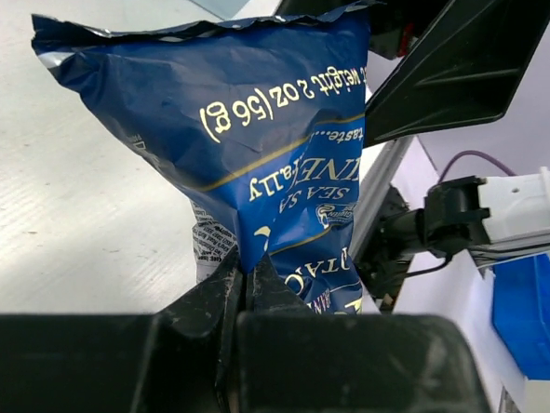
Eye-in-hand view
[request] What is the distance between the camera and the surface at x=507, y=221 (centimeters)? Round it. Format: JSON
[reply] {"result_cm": 42}
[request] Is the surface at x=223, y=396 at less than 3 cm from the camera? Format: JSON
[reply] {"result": false}
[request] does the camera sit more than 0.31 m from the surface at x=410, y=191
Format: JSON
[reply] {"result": true}
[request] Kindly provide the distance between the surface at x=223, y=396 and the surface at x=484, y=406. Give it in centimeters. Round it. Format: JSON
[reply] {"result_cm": 5}
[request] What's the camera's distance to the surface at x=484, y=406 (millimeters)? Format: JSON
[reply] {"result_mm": 31}
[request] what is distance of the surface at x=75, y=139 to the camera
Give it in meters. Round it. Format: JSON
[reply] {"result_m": 0.28}
